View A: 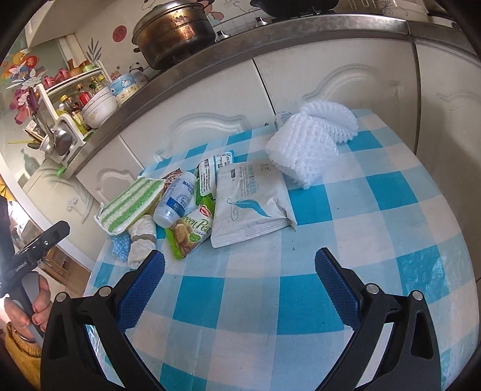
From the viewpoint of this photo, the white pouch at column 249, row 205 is 7.9 inches away.
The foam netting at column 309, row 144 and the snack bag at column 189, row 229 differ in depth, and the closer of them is the foam netting.
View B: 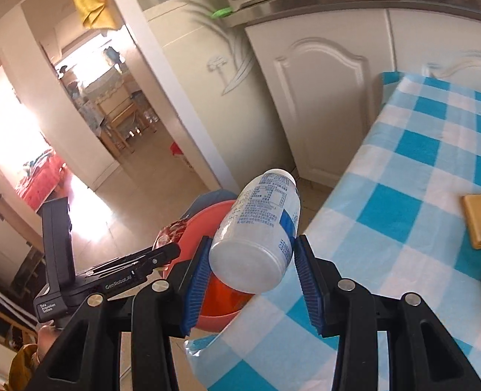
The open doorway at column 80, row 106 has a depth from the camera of 74.0 inches.
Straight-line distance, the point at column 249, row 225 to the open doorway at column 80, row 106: 104.4 inches.
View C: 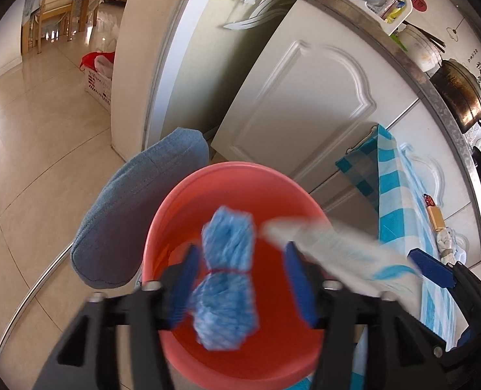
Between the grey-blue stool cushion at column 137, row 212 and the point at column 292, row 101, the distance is 19.7 inches.
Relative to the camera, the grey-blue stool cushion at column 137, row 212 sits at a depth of 7.3 inches.
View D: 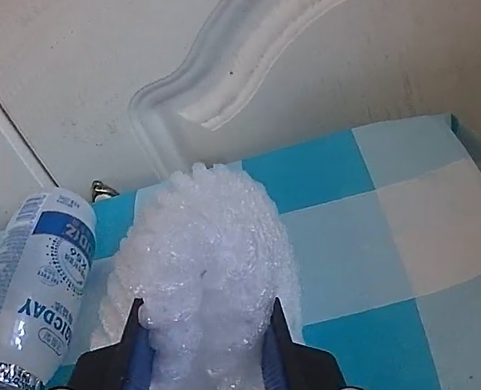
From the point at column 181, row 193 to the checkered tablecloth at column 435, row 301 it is 3.6 inches.
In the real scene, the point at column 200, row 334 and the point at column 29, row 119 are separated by 7.0 inches, point to point.
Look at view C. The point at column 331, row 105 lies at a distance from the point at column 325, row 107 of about 0.8 inches.
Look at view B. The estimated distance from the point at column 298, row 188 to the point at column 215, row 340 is 36.1 inches.
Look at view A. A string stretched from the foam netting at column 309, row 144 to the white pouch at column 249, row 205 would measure 3.6 inches.
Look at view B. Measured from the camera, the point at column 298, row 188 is 40.8 inches away.
